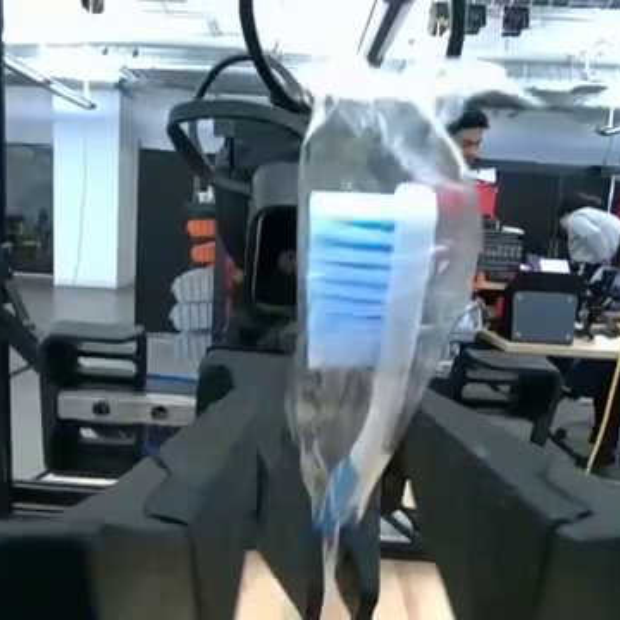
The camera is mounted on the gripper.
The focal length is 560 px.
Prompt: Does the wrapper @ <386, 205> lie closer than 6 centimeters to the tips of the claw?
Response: Yes.

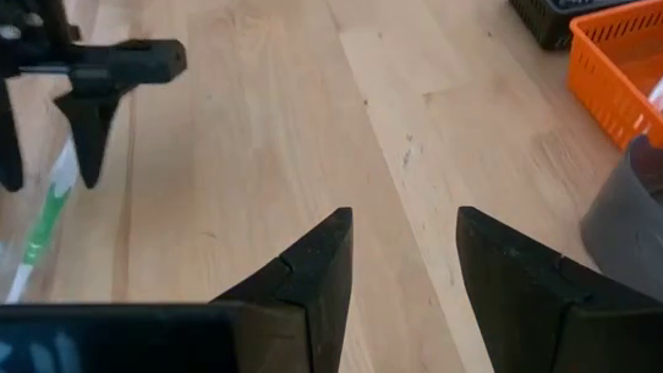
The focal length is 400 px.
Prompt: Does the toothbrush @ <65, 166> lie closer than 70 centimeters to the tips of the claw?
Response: Yes.

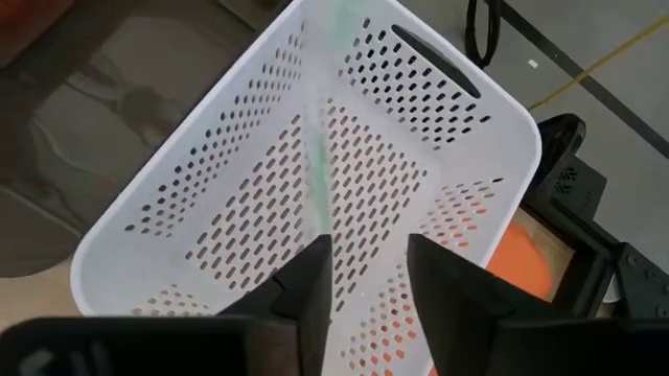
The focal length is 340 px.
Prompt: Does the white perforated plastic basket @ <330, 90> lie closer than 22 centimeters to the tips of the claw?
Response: Yes.

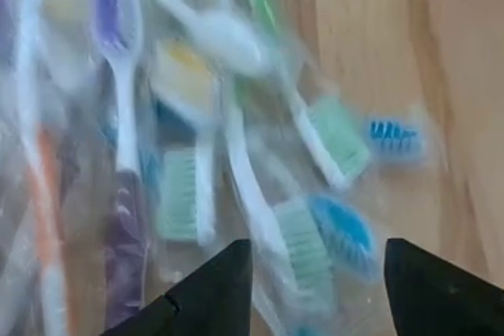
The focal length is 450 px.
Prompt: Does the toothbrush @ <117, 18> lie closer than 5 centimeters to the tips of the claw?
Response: No.

